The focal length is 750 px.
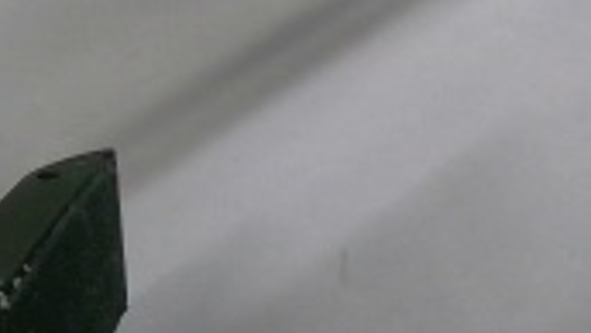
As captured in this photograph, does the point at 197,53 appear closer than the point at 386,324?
No

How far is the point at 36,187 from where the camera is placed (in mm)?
87

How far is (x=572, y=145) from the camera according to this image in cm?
13.8

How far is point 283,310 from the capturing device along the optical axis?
0.125 metres

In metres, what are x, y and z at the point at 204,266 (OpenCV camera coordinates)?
(-0.016, 0.017, 0.128)

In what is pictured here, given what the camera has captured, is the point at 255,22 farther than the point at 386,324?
Yes

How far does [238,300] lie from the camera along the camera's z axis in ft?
0.413

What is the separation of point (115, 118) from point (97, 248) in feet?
0.181

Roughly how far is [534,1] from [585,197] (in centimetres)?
4.2

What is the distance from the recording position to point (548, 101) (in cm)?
14.1

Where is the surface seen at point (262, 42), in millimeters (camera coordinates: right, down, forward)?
(-6, -24, 146)

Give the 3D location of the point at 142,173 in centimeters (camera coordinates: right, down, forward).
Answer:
(-2.8, 0.1, 13.6)

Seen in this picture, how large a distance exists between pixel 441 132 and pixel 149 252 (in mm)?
57

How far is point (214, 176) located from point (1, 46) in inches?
1.98

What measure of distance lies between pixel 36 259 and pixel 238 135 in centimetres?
6.9

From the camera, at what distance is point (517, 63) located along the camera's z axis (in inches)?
5.70

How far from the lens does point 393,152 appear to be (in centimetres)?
13.7

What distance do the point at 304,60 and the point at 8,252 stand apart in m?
0.083

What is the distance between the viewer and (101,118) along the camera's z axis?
0.140 metres

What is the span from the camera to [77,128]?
13.9 cm
